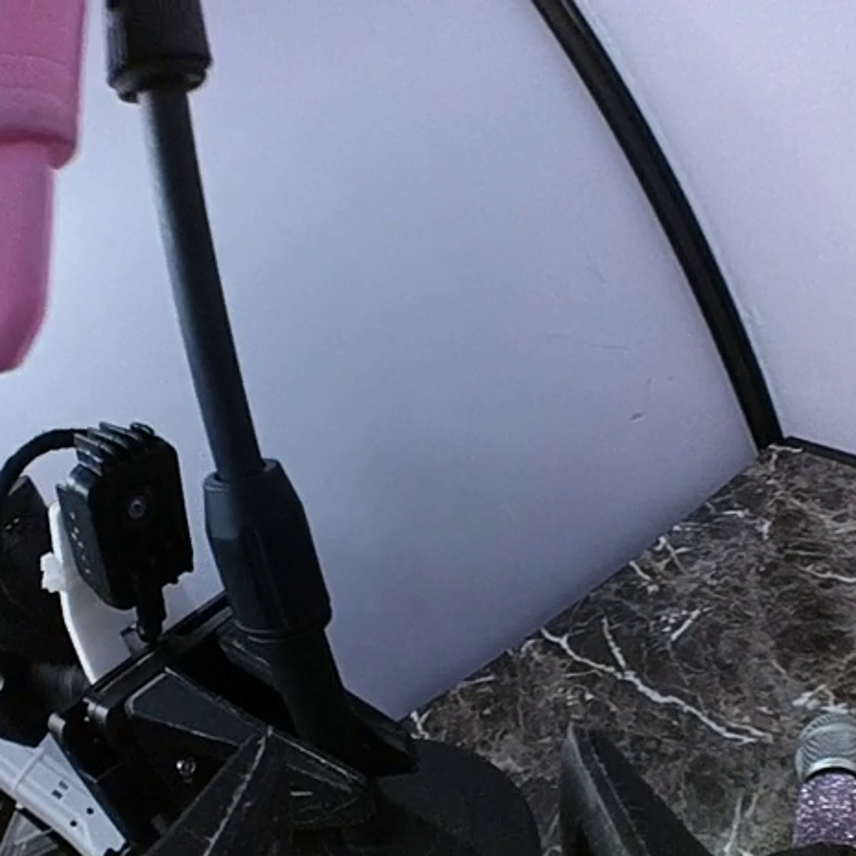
**Determine the lateral and vertical displacement of the end effector required to align it with the glittery purple microphone at (834, 744) in the tool frame.**
9.5 in right, then 7.8 in down

**What's the z-distance of the glittery purple microphone at (834, 744) from the camera?**
Approx. 11.4 in

